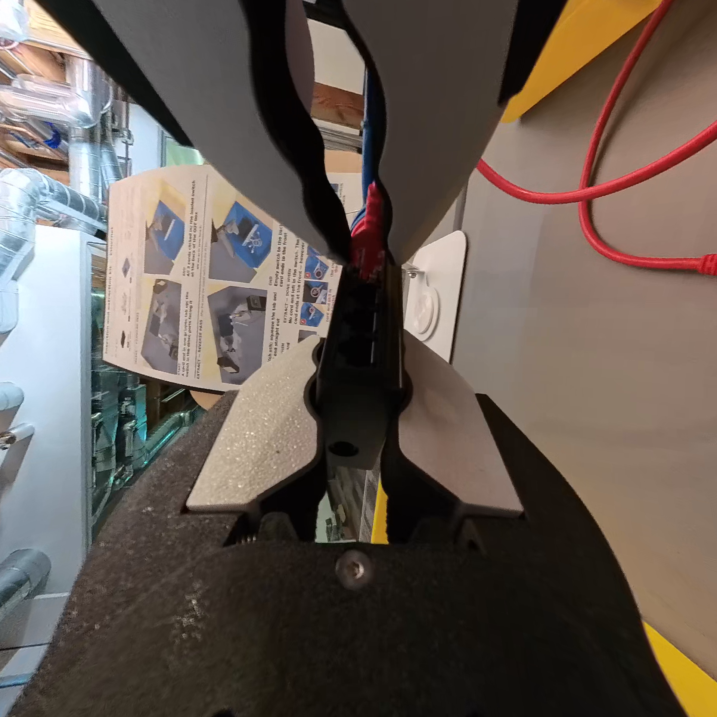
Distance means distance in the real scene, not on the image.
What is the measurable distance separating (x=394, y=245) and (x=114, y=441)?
14.001 feet

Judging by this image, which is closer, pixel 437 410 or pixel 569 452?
pixel 437 410

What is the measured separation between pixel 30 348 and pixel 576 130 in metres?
3.27

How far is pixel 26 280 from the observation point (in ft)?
7.08

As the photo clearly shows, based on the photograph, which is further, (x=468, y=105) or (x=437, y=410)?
(x=437, y=410)

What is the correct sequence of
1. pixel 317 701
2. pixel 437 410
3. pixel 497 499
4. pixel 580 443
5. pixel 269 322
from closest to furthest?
1. pixel 317 701
2. pixel 497 499
3. pixel 437 410
4. pixel 580 443
5. pixel 269 322

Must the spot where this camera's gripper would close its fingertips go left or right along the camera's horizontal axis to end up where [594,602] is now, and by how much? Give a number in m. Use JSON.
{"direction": "right", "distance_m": 0.040}

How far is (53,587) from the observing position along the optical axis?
97.06 inches

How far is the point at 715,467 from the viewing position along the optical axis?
15.7cm

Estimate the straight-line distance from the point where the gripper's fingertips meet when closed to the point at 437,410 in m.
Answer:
0.07

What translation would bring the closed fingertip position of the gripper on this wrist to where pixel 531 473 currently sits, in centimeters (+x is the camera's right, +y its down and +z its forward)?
(4.1, 3.5, -7.4)

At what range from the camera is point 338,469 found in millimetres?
4422

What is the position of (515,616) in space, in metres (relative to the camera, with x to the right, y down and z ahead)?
(0.023, 0.038, 0.044)

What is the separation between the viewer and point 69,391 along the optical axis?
7.592ft

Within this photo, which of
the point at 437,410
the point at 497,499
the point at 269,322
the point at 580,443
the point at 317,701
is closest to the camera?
the point at 317,701

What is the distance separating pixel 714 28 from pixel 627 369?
199 mm

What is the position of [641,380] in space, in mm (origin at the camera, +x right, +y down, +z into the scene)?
(181, 14, 193)

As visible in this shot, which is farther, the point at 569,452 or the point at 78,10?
the point at 569,452

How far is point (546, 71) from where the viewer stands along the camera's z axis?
0.809 ft

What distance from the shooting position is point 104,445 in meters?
3.15

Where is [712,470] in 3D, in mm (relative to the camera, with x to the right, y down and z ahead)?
(186, 59, 158)

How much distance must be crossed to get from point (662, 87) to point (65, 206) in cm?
329.2

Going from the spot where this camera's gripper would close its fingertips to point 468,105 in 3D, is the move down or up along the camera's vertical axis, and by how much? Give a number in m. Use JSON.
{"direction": "up", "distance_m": 0.038}

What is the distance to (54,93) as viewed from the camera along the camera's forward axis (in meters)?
2.32

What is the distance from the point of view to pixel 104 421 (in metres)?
3.12

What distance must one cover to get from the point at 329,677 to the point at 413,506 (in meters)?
0.04

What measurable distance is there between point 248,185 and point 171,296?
0.40 m
